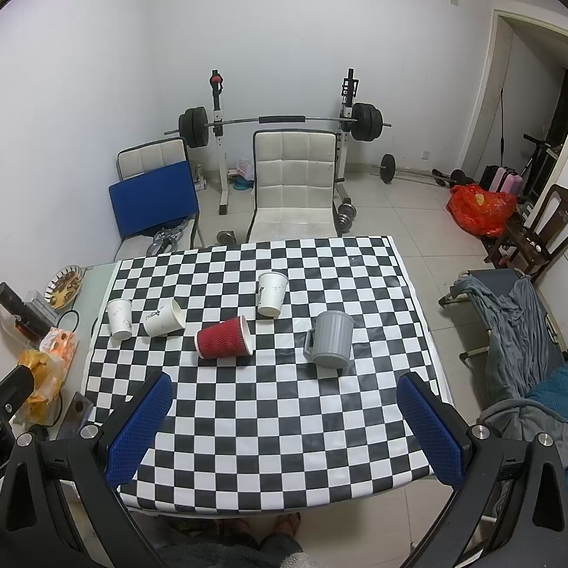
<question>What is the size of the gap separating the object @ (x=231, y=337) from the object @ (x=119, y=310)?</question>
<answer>19 cm</answer>
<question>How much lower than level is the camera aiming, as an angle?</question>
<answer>52°</answer>
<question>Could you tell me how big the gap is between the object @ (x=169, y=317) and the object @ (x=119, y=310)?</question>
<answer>4 cm</answer>
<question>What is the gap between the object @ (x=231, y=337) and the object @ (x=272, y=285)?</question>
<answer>5 cm</answer>
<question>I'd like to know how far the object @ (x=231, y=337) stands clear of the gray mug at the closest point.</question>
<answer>11 cm</answer>
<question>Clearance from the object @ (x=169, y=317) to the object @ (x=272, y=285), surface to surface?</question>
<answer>18 cm</answer>
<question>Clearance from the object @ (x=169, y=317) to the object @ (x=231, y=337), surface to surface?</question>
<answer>7 cm</answer>
